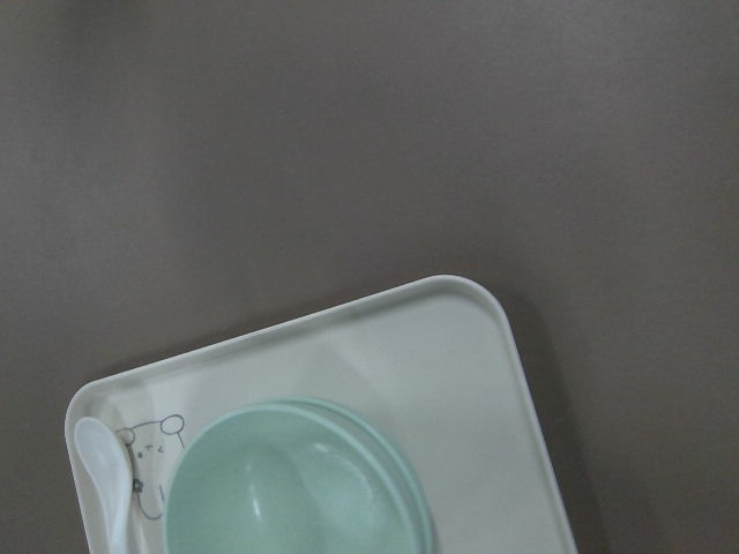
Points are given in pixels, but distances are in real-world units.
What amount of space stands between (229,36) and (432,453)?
0.939 feet

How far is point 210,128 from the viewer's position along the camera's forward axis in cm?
34.7

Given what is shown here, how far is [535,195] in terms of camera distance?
11.12 inches

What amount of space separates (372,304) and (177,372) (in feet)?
0.472

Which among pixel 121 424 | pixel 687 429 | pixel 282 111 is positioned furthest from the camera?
pixel 121 424

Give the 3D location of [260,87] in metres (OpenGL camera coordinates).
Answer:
(-0.070, 0.119, -0.336)

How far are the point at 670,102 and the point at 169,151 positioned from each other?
11.75 inches

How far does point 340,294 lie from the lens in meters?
0.316

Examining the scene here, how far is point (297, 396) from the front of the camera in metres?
0.321

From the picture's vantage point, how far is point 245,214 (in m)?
0.338

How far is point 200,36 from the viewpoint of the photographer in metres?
0.351

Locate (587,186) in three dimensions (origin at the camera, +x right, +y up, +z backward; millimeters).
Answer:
(111, 46, -274)

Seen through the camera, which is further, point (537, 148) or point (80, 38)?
point (80, 38)

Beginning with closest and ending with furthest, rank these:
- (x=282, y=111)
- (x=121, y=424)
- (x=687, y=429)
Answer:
(x=687, y=429) → (x=282, y=111) → (x=121, y=424)

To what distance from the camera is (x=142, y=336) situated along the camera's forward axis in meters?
0.361

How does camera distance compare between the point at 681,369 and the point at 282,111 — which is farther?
the point at 282,111

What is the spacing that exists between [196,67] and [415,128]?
0.516 feet

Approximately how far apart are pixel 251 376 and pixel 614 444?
0.208 meters

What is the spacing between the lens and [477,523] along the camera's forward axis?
28.6cm

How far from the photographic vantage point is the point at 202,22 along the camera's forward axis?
0.351 meters

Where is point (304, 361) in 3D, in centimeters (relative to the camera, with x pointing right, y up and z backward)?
(-4.0, -5.2, -32.0)

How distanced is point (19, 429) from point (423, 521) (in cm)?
31.1

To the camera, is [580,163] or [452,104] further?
[452,104]
